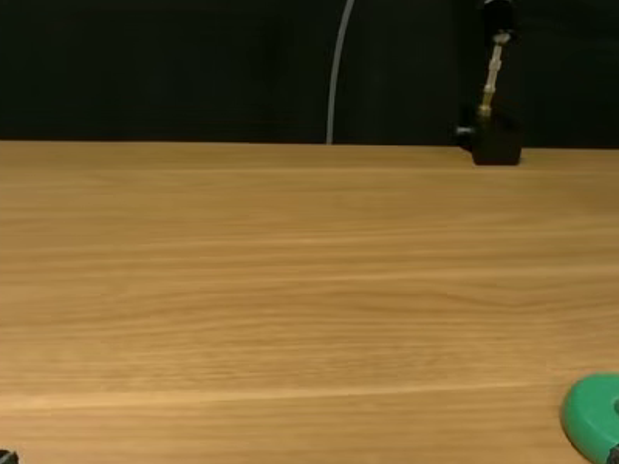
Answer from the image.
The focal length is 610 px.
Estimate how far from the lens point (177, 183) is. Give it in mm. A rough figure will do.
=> 514
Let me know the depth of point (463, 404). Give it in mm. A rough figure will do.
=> 310
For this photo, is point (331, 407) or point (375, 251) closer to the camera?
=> point (331, 407)
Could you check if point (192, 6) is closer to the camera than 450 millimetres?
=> No
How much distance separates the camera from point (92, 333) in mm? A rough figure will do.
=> 338
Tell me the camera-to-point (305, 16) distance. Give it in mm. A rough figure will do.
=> 640
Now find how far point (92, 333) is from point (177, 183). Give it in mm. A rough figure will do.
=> 202
